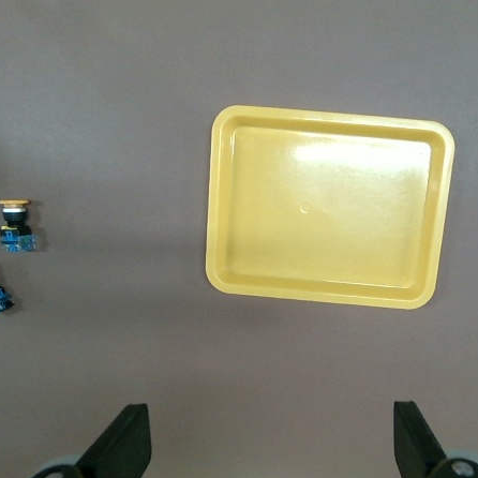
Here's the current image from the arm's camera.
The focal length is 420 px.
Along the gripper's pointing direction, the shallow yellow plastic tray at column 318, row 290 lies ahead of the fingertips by 44.2cm.
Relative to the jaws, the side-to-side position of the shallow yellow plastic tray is 4.3cm right.
